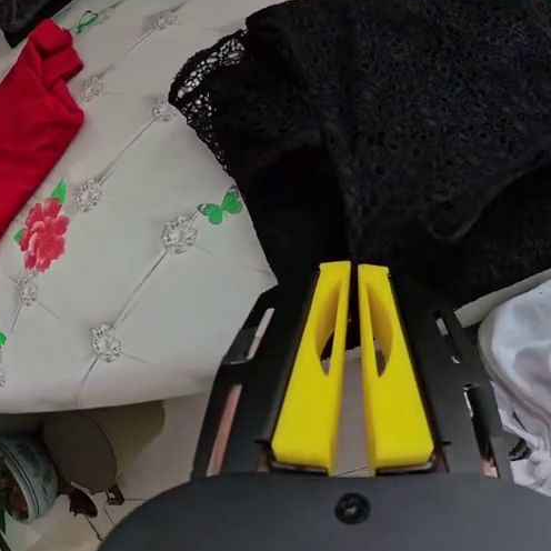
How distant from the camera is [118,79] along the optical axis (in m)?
0.32

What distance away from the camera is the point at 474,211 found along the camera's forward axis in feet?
0.72

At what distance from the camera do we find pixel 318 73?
0.23m

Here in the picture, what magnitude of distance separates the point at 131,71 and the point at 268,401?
0.41 meters

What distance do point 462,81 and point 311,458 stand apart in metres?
0.32

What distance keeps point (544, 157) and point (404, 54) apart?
0.556 feet

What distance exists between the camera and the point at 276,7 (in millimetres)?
244

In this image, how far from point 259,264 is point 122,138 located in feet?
0.70

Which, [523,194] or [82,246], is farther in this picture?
[82,246]

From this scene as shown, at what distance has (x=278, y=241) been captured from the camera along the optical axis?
0.834 ft

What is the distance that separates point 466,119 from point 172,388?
37.2cm

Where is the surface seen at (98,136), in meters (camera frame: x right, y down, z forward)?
(-0.211, -0.151, 0.317)

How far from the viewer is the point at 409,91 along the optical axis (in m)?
0.23

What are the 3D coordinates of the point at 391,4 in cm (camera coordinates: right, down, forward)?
(9.9, -28.0, 23.2)

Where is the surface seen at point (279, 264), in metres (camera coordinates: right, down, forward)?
(0.003, -0.009, 0.254)

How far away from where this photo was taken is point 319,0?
24.4 cm

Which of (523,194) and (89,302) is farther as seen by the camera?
(89,302)

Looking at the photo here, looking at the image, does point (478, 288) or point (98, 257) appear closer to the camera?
point (478, 288)

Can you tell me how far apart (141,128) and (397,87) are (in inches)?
10.37

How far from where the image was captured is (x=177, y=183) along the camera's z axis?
295mm

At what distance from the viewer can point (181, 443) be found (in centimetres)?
115.9
